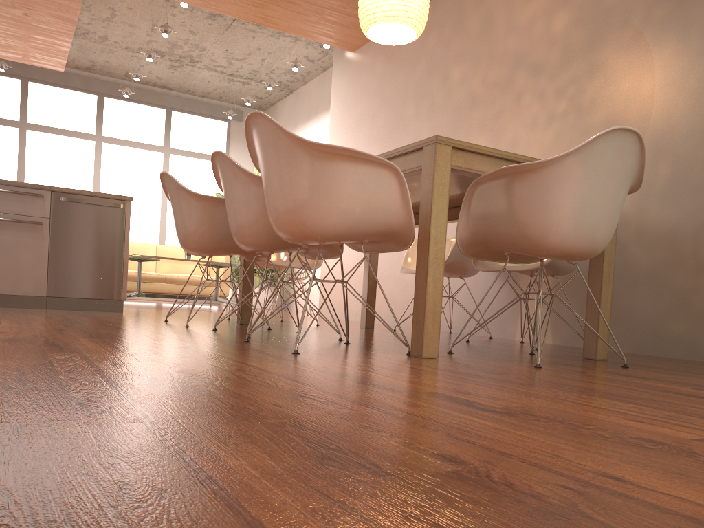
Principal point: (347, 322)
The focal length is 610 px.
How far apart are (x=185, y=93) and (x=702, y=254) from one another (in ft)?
28.7

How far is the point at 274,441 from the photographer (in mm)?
805

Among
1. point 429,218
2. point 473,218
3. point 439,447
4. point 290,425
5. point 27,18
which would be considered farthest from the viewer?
point 27,18

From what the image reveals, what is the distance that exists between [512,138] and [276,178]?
260 centimetres

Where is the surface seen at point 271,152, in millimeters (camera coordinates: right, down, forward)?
(-275, -621, 2209)

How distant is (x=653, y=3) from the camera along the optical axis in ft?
11.0

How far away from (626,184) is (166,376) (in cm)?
184

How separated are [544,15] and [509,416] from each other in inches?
151

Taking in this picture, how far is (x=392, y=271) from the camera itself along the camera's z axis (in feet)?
18.2

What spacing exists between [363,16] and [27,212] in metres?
2.72

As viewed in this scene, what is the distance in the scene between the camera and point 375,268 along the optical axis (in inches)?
175

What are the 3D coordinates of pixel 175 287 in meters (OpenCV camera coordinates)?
(-2.30, -0.47, 8.11)

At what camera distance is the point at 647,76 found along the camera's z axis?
11.1ft

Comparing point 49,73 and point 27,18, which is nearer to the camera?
point 27,18

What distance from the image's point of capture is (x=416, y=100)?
5.30 m

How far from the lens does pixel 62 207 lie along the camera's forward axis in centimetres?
445

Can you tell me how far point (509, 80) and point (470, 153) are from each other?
240 centimetres

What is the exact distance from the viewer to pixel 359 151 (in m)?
2.06

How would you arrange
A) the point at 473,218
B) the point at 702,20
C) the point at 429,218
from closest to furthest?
the point at 429,218 < the point at 473,218 < the point at 702,20

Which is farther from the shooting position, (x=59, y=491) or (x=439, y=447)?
(x=439, y=447)

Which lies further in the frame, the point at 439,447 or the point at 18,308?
the point at 18,308

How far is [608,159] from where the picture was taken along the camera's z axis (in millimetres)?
2160

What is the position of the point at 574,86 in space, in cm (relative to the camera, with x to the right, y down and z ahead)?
(142, -148, 381)
